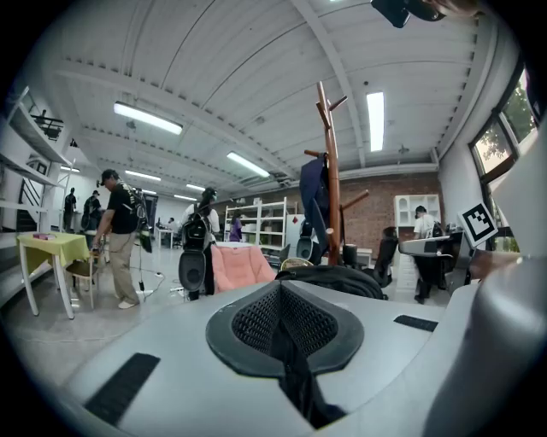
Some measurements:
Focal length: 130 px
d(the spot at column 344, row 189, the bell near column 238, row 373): No bell in this image.
closest between the spot at column 379, row 245 and the spot at column 313, row 116: The spot at column 313, row 116.
the rack near column 329, row 175 depth estimate: 0.36 m.
the spot at column 374, row 242 range from camera: 2.69 m.
